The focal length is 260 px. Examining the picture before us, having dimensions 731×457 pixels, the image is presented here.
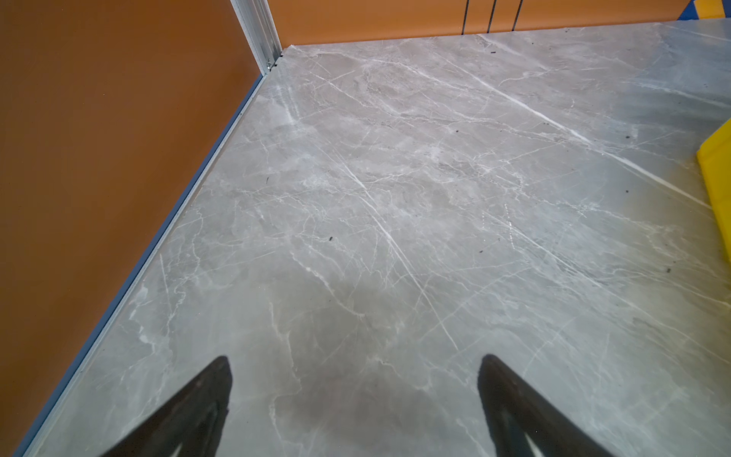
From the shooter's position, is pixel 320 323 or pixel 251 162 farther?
pixel 251 162

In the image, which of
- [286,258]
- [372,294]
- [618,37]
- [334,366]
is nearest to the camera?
[334,366]

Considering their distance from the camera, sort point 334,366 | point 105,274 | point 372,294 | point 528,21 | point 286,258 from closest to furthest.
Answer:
point 334,366, point 372,294, point 286,258, point 105,274, point 528,21

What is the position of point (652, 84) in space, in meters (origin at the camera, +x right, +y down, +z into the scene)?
(0.311, -0.138, 0.270)

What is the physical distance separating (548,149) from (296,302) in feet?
0.873

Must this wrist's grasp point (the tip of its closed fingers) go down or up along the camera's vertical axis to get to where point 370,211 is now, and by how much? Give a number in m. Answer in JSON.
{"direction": "up", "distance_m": 0.062}

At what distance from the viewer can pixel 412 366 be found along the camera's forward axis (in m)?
0.168

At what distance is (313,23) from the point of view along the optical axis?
44.4cm

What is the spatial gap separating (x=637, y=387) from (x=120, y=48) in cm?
48.7

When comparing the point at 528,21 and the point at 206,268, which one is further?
the point at 528,21

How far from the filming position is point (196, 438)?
0.076m

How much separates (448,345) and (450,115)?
231 millimetres

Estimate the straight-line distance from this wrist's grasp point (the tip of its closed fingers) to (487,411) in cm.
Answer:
4.8

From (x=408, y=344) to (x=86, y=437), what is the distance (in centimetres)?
22.7

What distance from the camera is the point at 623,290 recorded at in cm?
17.3

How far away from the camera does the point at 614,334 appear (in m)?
0.161

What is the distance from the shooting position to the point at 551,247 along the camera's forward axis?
0.643 feet

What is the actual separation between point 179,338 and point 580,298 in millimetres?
296

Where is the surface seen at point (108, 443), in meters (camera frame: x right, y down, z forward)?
(-0.167, 0.137, 0.170)

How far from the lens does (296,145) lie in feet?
0.992

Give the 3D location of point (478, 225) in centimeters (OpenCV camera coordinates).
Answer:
(10.0, 0.1, 21.5)

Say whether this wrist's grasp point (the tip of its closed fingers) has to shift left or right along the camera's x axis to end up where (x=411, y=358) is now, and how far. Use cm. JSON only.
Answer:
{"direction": "right", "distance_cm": 3.6}

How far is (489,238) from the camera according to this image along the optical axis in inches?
8.15

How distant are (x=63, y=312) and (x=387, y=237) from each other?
0.289 metres

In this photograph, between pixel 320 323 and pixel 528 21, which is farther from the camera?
pixel 528 21

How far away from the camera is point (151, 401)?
7.07 inches

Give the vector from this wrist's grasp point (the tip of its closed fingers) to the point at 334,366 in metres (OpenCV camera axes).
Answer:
(-0.016, 0.040, 0.081)
